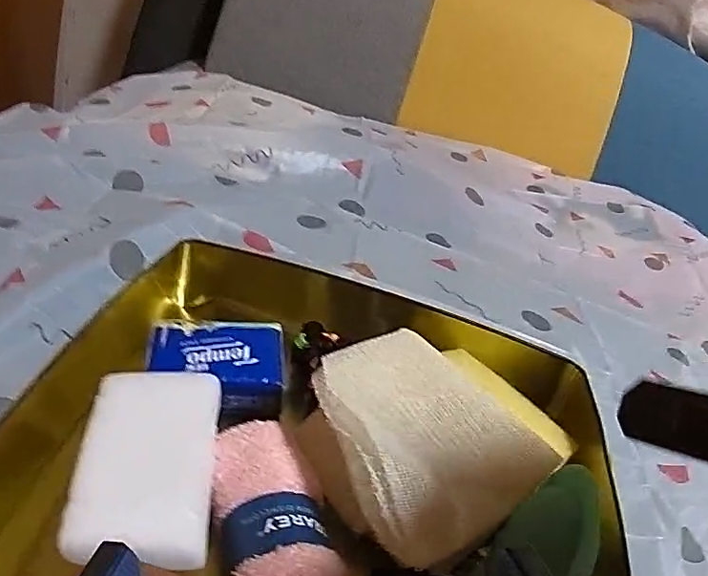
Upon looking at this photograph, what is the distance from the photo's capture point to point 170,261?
351mm

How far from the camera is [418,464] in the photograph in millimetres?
219

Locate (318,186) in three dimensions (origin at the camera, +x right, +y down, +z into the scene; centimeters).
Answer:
(-3.9, -11.3, 64.7)

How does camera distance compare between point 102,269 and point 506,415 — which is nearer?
point 506,415

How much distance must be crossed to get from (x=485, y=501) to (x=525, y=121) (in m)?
0.945

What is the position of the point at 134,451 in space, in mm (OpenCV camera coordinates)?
(-90, 65, 222)

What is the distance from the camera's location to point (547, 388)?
36.6 centimetres

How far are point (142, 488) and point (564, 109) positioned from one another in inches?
40.44

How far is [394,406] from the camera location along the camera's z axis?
24.2 cm

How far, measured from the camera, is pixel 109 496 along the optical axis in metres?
0.201

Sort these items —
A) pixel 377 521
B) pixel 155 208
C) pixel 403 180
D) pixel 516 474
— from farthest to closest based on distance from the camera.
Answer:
pixel 403 180, pixel 155 208, pixel 516 474, pixel 377 521

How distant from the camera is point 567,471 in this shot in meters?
0.214

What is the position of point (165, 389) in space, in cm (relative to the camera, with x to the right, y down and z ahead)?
(-8.6, 4.5, 25.5)

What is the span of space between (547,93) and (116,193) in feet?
2.671

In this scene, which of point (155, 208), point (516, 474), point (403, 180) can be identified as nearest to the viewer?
point (516, 474)

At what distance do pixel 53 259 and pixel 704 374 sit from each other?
635 millimetres

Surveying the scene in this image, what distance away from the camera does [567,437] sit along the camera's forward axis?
1.054ft

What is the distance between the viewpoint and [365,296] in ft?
1.212

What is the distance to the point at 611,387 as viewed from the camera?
463mm

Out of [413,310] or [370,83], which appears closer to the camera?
[413,310]

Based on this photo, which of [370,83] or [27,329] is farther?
[370,83]

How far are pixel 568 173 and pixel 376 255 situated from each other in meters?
0.680

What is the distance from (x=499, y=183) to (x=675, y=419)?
32.51 inches
